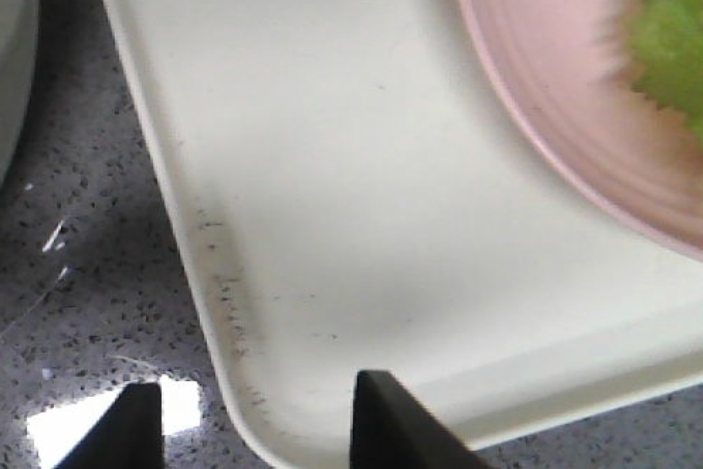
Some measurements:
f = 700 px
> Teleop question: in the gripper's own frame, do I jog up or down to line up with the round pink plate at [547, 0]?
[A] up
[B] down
A
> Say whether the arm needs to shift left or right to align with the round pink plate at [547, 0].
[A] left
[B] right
B
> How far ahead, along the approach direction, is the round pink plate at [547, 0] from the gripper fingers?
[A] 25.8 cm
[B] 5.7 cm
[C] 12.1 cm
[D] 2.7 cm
C
